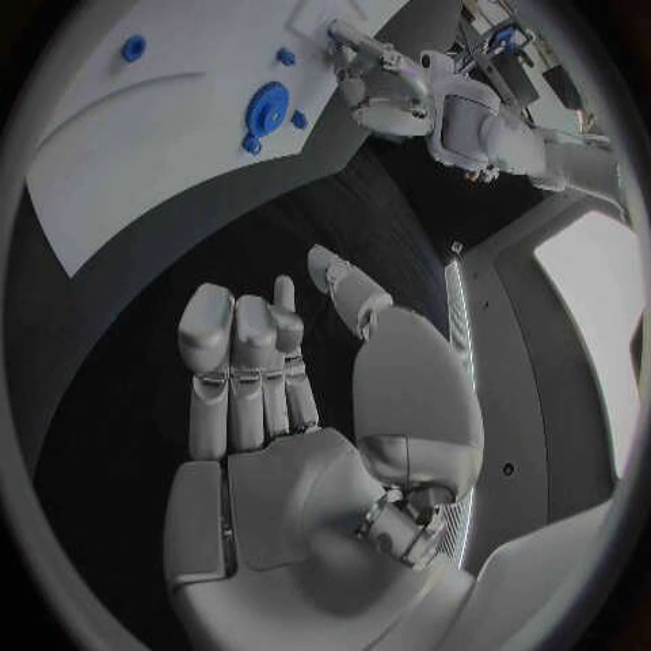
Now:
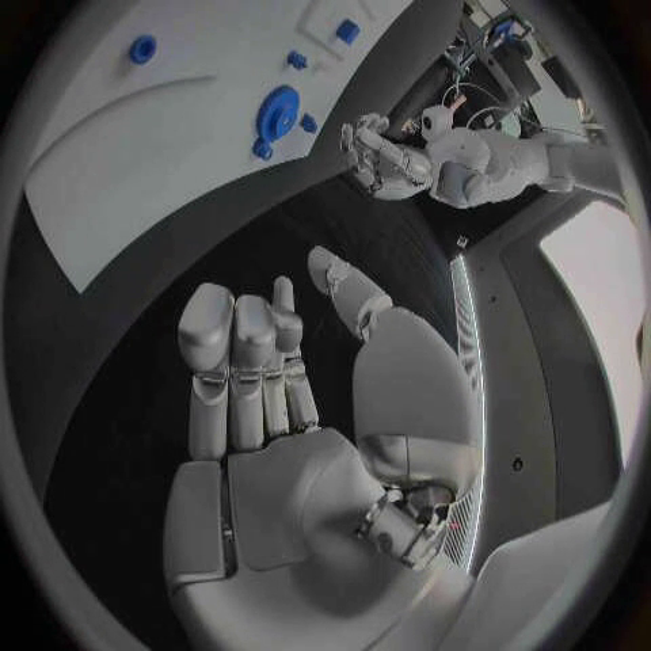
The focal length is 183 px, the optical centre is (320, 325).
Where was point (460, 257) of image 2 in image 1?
[454, 262]
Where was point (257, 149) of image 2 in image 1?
[246, 144]
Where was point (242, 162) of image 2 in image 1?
[231, 155]
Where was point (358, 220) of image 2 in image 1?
[352, 220]
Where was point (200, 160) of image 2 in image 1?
[189, 153]
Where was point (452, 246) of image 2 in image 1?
[446, 251]
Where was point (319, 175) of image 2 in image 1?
[312, 173]
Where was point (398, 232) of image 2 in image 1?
[392, 234]
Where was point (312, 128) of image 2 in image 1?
[303, 124]
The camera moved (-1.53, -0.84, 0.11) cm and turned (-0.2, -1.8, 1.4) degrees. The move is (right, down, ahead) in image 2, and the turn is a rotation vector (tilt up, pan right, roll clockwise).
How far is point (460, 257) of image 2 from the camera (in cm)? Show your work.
Same point in image 1: (454, 262)
Lens distortion: too large to triangulate
Depth by eye ≈ 232.4 cm
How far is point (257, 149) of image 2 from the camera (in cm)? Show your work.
Same point in image 1: (246, 144)
Lens distortion: too large to triangulate
Depth by eye ≈ 18.3 cm
